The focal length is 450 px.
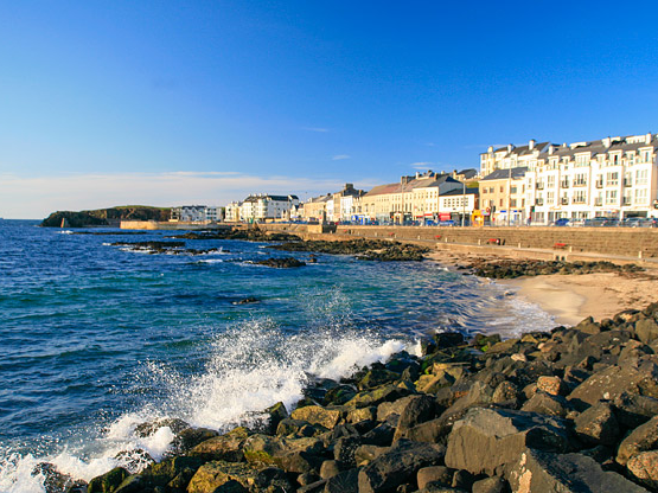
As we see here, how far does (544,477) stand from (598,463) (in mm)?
705

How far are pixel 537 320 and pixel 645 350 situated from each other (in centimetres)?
817

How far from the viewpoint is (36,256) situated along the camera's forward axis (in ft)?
168

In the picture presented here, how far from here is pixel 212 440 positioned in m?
7.28

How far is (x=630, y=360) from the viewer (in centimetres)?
694

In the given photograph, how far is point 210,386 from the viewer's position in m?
10.4

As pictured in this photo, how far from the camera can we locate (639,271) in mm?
28038

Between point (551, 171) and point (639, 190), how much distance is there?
11.7 m

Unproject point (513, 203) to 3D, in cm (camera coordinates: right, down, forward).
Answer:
(2820, -659, 7001)

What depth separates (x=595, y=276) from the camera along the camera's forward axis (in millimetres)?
27217

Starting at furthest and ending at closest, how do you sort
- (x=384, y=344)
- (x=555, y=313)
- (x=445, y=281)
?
(x=445, y=281) > (x=555, y=313) > (x=384, y=344)

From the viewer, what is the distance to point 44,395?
9850 millimetres

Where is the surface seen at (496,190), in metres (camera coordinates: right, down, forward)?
(26.78, -9.02, 73.47)

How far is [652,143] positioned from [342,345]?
5865 centimetres

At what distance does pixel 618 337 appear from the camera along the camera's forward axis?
1119 cm

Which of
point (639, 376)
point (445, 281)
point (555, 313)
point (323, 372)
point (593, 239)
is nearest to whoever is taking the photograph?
point (639, 376)

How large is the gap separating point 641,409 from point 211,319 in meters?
15.5

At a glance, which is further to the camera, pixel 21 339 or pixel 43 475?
pixel 21 339

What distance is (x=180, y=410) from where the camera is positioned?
9114mm

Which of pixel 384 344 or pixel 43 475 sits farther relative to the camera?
pixel 384 344

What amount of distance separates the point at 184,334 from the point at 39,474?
884 centimetres

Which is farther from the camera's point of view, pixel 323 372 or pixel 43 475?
pixel 323 372

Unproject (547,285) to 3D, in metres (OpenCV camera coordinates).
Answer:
(12.61, 2.24, 26.58)
